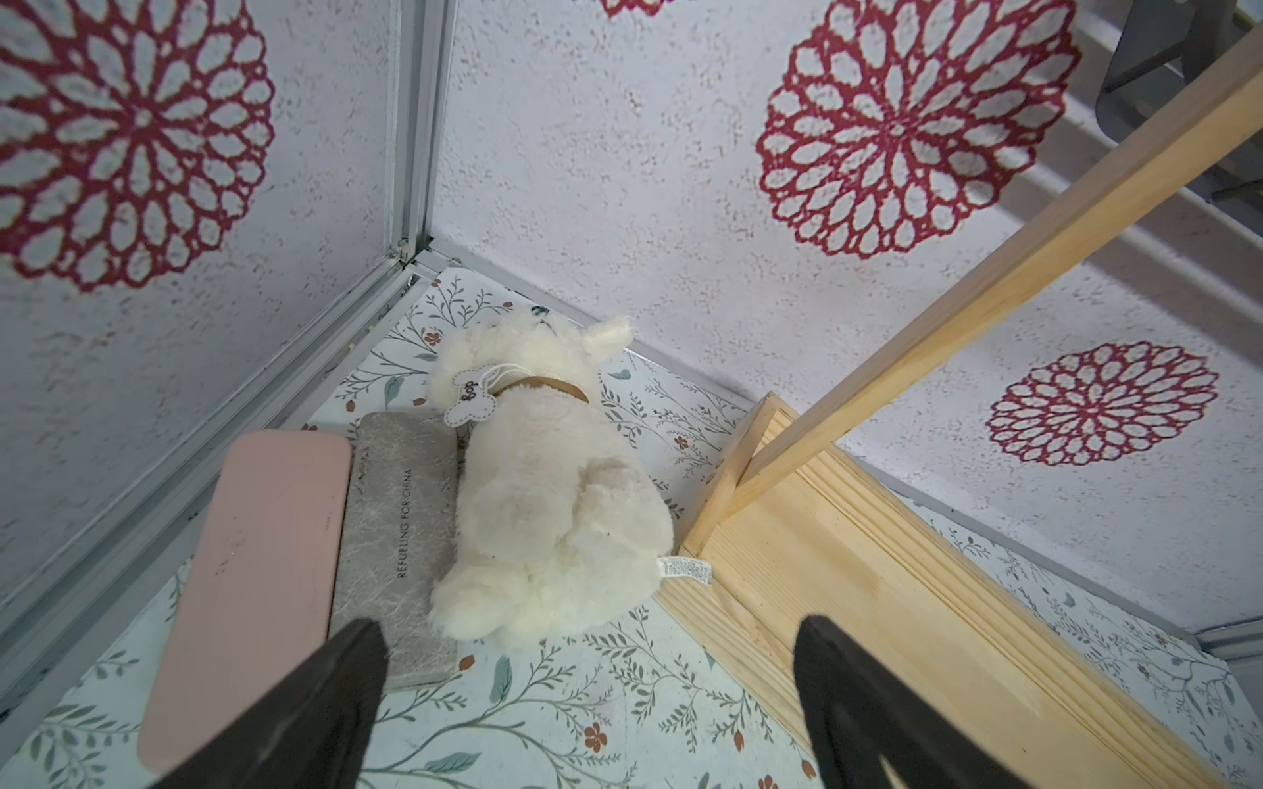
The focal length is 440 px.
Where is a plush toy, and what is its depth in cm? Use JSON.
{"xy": [552, 491], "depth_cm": 22.9}
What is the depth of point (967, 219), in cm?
38.1
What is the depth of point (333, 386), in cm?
34.8
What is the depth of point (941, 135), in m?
0.348
